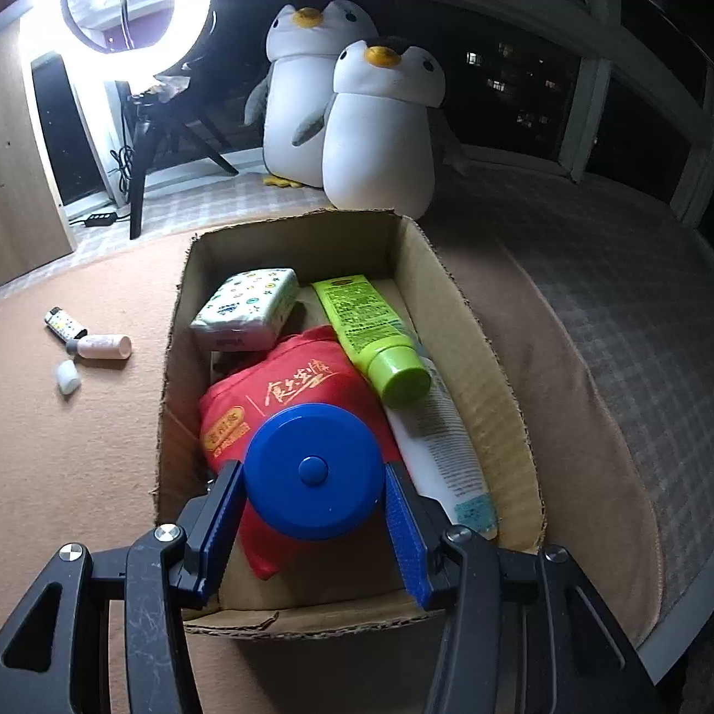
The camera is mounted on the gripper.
> After spinning the image a half circle, would the white cap at pixel (67, 375) lie right or left of centre?
Right.
> Moving at the same steady speed straight from the camera, which could the gripper reach first, the white cap at pixel (67, 375) or the blue disc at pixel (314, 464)?
The blue disc.
> To centre the white cap at pixel (67, 375) in a zoomed-in view, which direction should the view window pan, left or right?
Left.
> Does `assert z(the blue disc) <= z(the white cap at pixel (67, 375))` pass, with z the distance along the camera's optical axis?
Yes.
